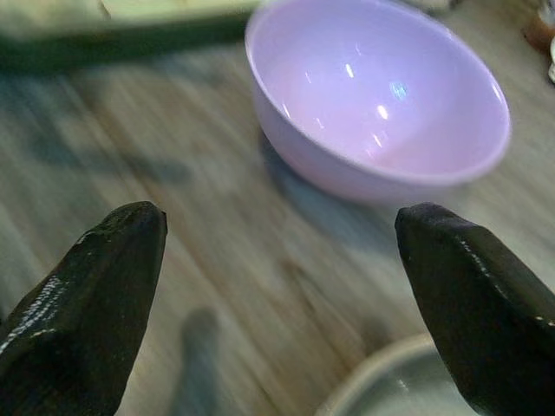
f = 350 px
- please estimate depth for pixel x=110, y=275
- 2.6 inches
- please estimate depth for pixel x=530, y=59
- 13.1 inches
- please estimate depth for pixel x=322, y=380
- 6.1 inches
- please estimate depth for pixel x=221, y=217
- 7.4 inches
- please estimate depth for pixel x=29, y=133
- 7.7 inches
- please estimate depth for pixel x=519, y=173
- 9.7 inches
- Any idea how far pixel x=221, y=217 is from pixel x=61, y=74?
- 5.6 inches
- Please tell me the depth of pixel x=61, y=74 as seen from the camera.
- 8.6 inches
